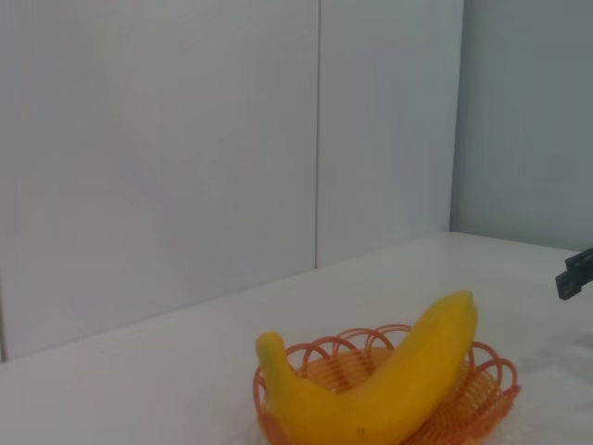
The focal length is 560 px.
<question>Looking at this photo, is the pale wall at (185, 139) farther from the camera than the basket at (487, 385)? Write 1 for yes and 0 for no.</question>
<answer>1</answer>
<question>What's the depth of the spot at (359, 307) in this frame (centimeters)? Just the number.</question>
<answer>60</answer>
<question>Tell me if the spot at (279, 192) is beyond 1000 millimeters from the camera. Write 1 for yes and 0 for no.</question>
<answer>0</answer>
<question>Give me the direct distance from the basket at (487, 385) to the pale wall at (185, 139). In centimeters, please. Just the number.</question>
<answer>34</answer>
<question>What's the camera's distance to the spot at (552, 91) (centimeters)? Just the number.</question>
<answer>84</answer>
